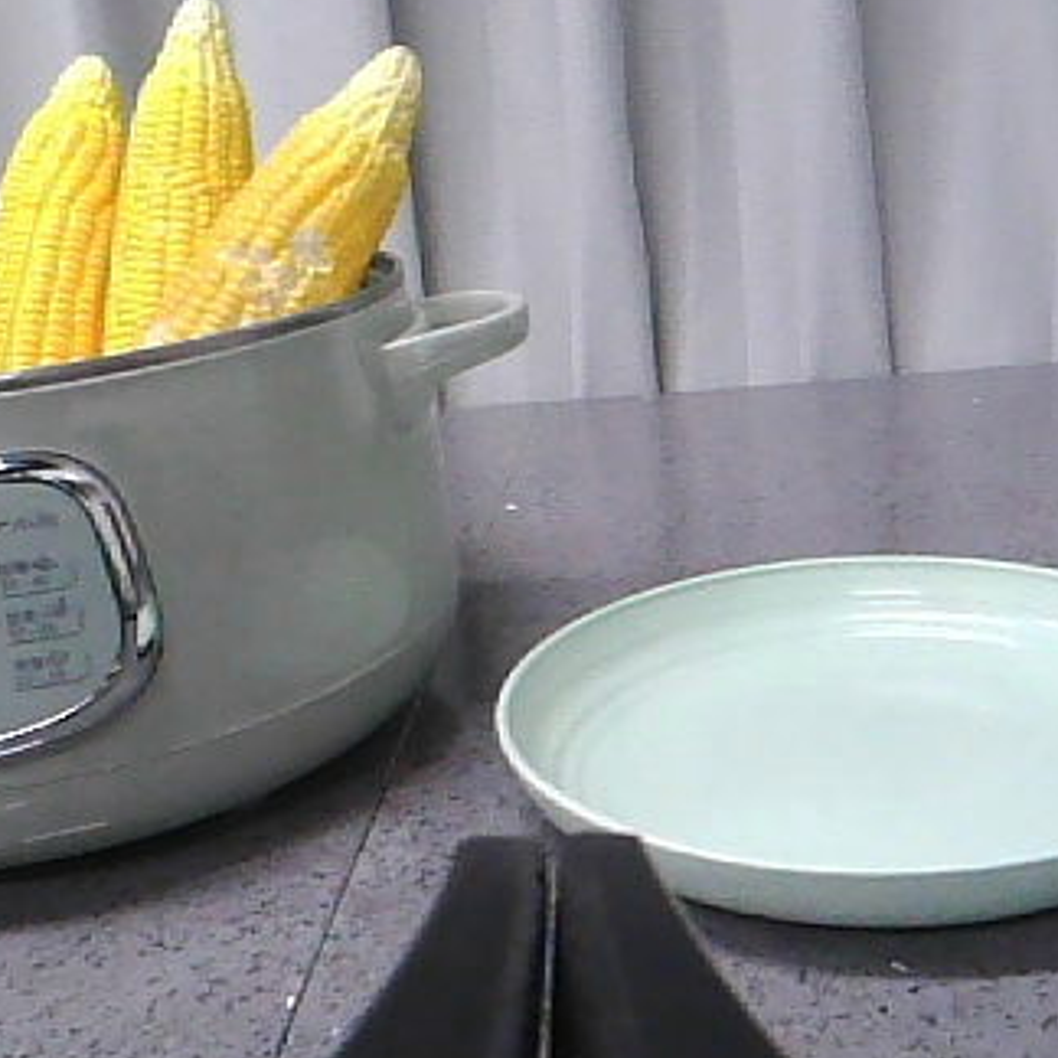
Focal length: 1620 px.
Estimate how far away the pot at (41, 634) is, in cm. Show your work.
Physical size ≈ 12.1 cm
Opposite edges: (17, 375), (62, 853)
Apparent size = √((62 - 17)² + (853 - 375)²) = 480 px
Distance = focal length · physical size / apparent size = 1620 · 12.1 / 480 = 40.8 cm
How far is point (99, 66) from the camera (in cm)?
58.5
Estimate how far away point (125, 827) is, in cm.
41.3
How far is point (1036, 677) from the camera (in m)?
0.463
